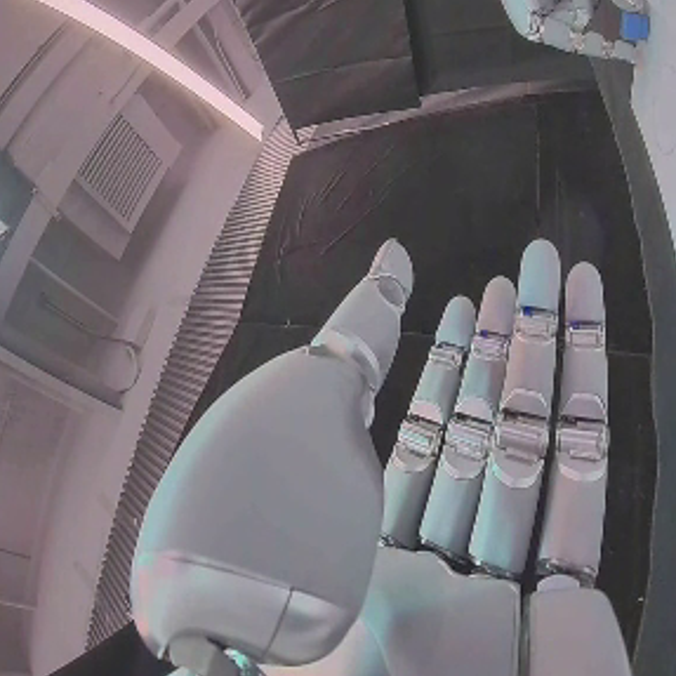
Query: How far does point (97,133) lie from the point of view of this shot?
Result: approximately 148.6 cm
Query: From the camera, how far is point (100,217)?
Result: approximately 167.4 cm
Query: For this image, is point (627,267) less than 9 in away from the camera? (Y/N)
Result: N
